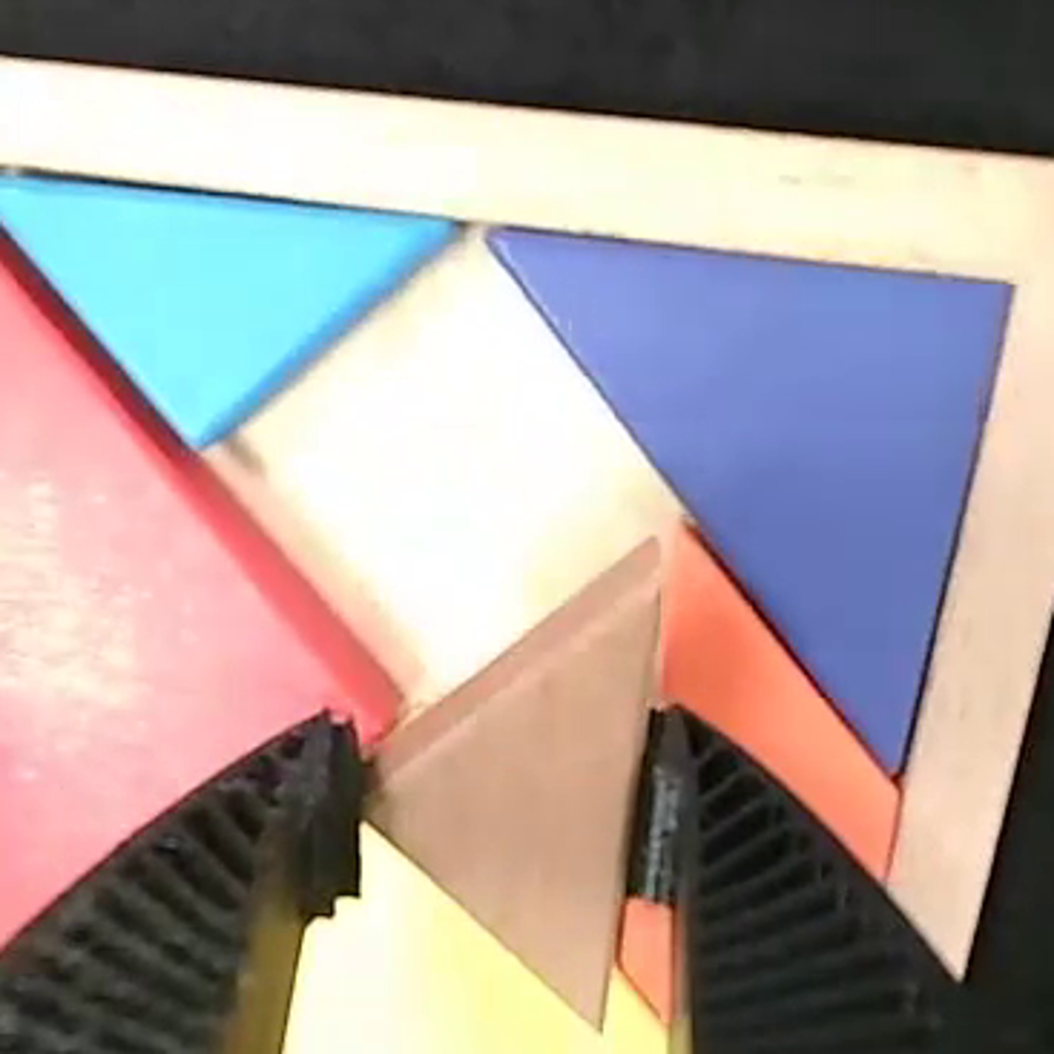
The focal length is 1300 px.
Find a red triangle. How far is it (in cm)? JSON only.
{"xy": [90, 610], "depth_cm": 14.6}
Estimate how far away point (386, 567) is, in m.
0.14
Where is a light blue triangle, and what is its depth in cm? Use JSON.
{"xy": [222, 274], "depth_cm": 13.5}
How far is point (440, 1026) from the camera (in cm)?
15.8
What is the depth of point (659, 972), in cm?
15.0
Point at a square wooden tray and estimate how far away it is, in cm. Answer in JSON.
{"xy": [506, 159], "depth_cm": 12.9}
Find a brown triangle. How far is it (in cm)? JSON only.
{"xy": [535, 782], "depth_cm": 11.8}
